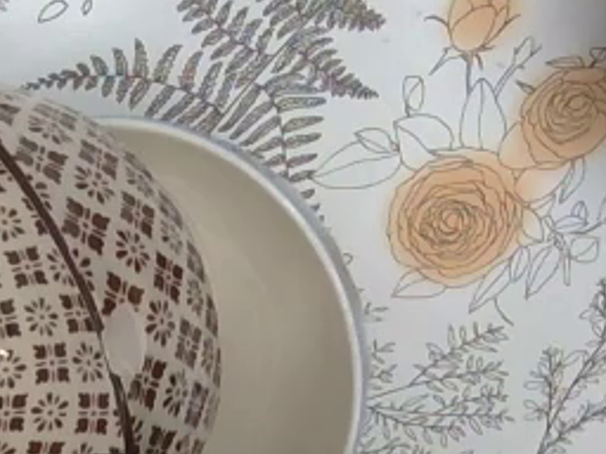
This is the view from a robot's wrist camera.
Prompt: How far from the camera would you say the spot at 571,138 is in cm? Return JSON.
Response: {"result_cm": 28.4}

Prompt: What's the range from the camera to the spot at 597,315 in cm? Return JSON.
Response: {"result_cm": 30.5}

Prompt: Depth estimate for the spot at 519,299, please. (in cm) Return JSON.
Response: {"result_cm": 29.9}

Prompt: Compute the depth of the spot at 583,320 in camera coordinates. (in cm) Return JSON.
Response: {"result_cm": 30.4}

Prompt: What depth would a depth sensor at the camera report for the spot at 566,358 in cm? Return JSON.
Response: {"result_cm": 30.9}

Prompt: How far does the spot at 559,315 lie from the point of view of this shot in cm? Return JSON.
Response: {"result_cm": 30.3}

